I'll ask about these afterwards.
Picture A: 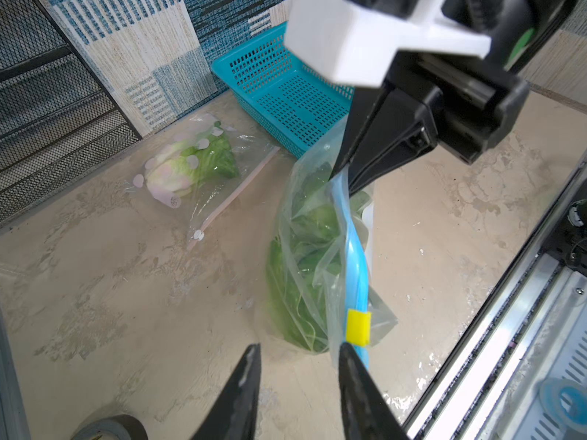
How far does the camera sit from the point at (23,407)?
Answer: Around 36.6 cm.
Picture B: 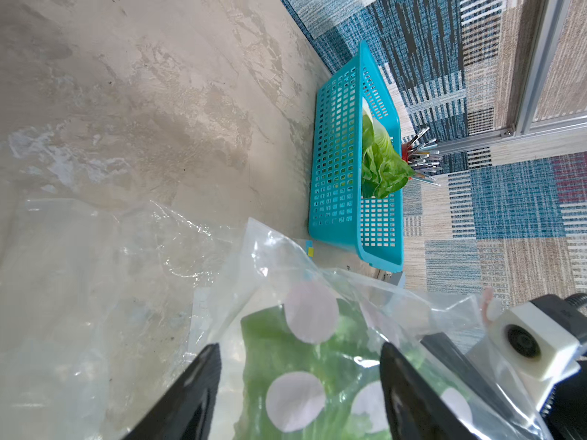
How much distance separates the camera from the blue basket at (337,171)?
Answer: 38.3 cm from the camera.
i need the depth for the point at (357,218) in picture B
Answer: The point at (357,218) in picture B sits about 33.9 cm away.
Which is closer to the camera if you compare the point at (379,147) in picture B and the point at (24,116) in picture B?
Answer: The point at (24,116) in picture B is closer.
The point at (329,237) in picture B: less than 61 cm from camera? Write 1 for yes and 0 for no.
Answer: 1
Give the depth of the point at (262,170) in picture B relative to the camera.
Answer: Roughly 33.5 cm.
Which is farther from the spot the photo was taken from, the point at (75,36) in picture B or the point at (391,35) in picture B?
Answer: Farther: the point at (391,35) in picture B
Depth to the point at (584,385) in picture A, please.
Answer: It's roughly 31.9 cm from the lens.
